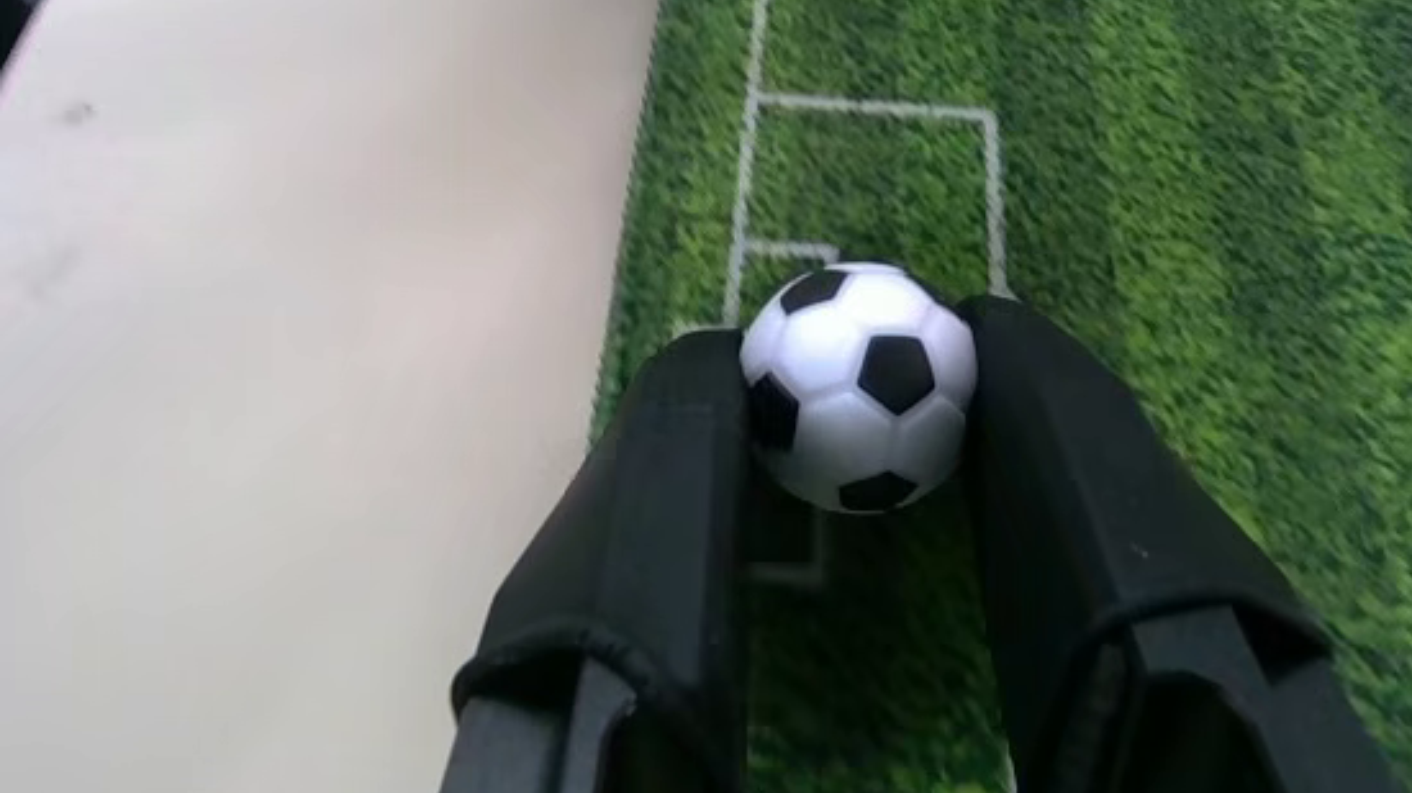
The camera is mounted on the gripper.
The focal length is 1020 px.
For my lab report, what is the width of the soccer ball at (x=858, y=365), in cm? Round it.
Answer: 2 cm
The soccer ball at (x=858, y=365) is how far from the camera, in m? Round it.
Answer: 0.09 m
